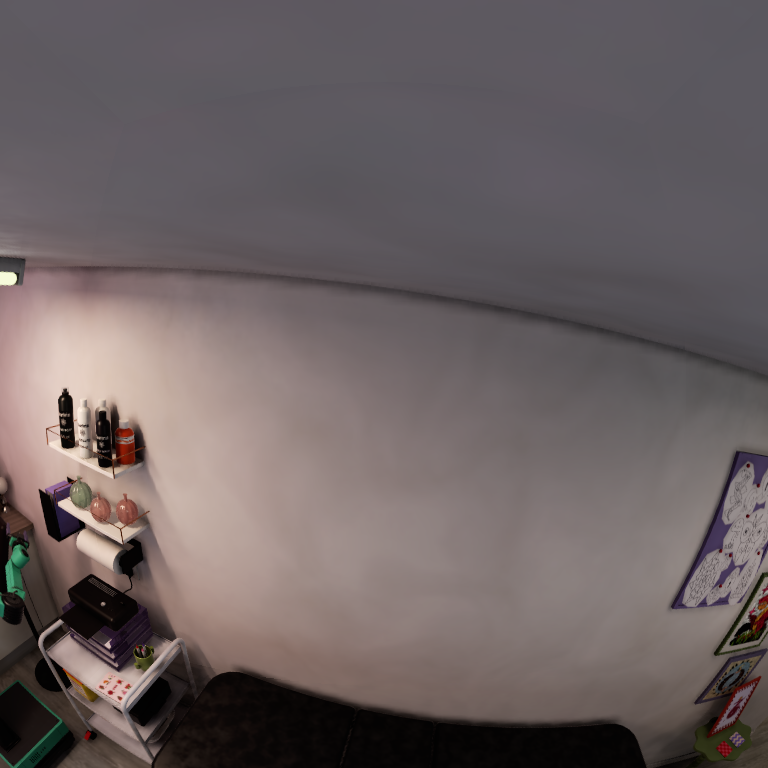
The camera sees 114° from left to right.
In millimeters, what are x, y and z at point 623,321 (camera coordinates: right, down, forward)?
(455, -119, 627)

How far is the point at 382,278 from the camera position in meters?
0.75

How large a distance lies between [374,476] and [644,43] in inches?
40.65

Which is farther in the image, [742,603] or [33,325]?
[33,325]

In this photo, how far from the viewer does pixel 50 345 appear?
1186 millimetres

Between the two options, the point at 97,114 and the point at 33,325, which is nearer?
the point at 97,114

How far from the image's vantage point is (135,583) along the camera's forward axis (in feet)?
4.21

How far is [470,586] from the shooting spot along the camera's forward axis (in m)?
1.03

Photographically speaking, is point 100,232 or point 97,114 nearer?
point 97,114

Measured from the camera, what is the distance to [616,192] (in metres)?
0.14

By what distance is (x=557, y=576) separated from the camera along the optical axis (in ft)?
3.23

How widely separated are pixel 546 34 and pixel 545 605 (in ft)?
4.31

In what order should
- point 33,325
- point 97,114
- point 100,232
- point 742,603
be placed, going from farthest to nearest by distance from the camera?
point 33,325 > point 742,603 > point 100,232 > point 97,114

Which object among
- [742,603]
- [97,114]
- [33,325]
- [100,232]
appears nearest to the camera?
[97,114]

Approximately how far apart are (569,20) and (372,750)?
1.69m

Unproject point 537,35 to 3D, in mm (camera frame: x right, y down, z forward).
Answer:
(39, -90, 64)

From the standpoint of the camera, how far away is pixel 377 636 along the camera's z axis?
43.68 inches

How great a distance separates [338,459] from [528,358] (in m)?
0.57

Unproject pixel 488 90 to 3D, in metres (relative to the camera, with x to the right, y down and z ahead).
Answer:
(0.034, -0.096, 0.097)

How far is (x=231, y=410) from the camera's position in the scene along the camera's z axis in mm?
1067

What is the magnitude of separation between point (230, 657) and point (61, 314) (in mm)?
1587

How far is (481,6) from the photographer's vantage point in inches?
2.31

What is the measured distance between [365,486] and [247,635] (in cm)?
86.4
